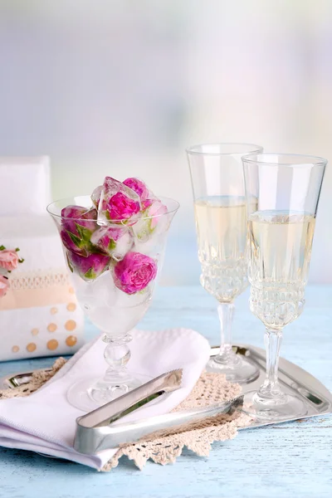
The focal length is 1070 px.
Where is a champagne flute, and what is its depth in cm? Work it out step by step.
Location: (280, 261)
Edge pixels: (272, 417), (285, 156)
Size in pixels = √((285 - 272)² + (417 - 156)²) = 261 px
Actual size ≈ 19.8 cm
Distance from the camera = focal length × actual size / size in pixels = 1070 × 19.8 / 261 = 81.2 cm
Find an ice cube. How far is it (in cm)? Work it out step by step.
Location: (118, 203)
Edge pixels: (105, 178), (129, 225)
Size in pixels = √((129 - 105)² + (225 - 178)²) = 53 px
Actual size ≈ 3.9 cm
Distance from the camera = focal length × actual size / size in pixels = 1070 × 3.9 / 53 = 78.7 cm
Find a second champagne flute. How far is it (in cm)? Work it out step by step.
Location: (222, 240)
Edge pixels: (215, 144), (233, 381)
Size in pixels = √((233 - 215)² + (381 - 144)²) = 238 px
Actual size ≈ 20.2 cm
Distance from the camera = focal length × actual size / size in pixels = 1070 × 20.2 / 238 = 90.8 cm
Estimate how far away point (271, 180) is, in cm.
79.4
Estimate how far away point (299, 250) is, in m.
0.81
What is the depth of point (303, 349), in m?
0.99
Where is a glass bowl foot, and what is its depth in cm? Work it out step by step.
Location: (102, 390)
Edge pixels: (67, 399), (150, 378)
Size in pixels = √((150 - 67)² + (399 - 378)²) = 86 px
Actual size ≈ 6.9 cm
Distance from the camera = focal length × actual size / size in pixels = 1070 × 6.9 / 86 = 85.8 cm
